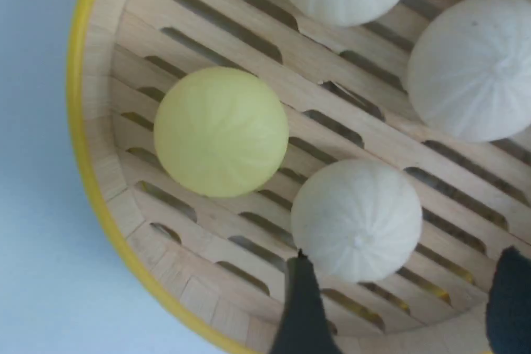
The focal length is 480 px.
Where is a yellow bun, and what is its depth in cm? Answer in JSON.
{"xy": [220, 131], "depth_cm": 18.4}
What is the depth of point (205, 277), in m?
0.235
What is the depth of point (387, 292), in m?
0.220
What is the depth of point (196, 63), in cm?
21.1
